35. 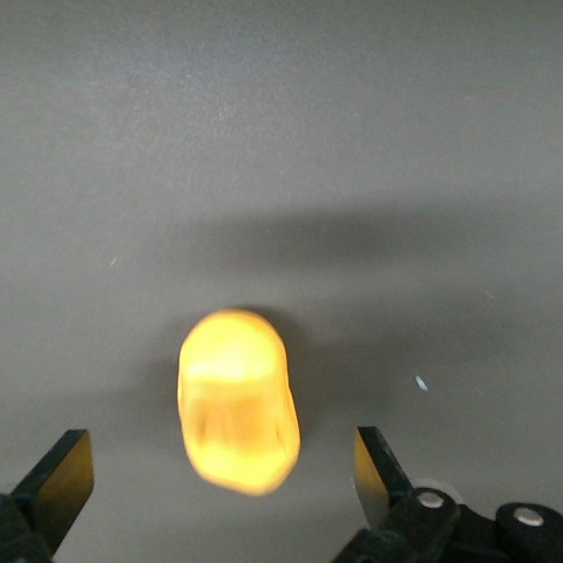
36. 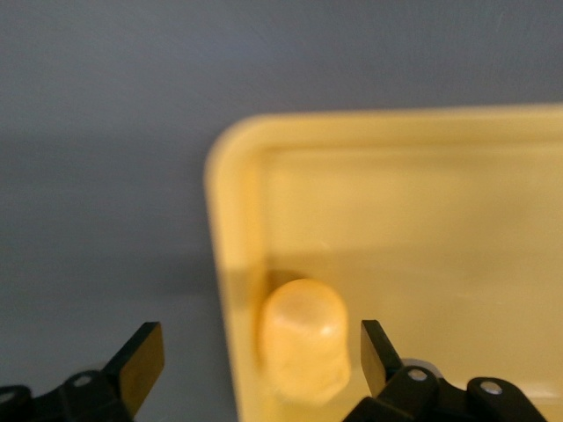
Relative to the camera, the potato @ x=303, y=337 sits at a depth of 0.20 metres.
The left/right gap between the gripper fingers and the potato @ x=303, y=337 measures 0.02 metres to the right.
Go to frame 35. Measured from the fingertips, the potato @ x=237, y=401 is 0.04 metres away.
